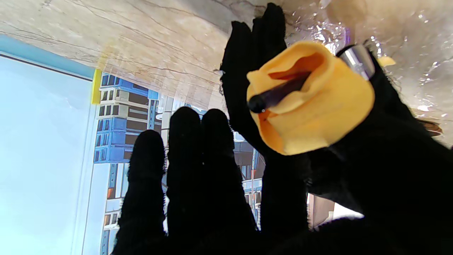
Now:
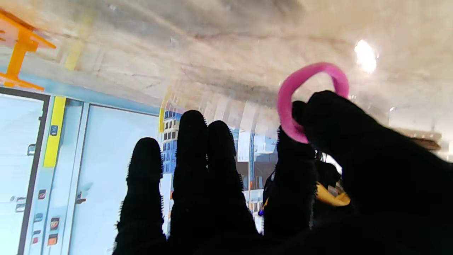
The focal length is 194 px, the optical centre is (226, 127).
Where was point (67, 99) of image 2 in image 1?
out of view
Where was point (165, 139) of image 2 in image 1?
[102, 115]
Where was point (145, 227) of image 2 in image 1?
on the gripper
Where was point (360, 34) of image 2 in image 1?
out of view
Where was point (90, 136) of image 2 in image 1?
out of view
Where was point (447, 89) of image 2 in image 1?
out of view
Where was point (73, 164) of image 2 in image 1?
out of view
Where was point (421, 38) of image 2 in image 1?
out of view
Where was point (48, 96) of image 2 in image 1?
out of view
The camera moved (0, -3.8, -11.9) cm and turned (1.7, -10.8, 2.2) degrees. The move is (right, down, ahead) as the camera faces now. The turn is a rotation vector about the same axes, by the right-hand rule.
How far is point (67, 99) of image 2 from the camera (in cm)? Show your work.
Same point in image 1: out of view, so can't triangulate
Depth by eye: about 39.3 cm
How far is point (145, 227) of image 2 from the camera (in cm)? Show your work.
Same point in image 1: it moves with the camera, so can't triangulate
Depth by eye: about 9.1 cm
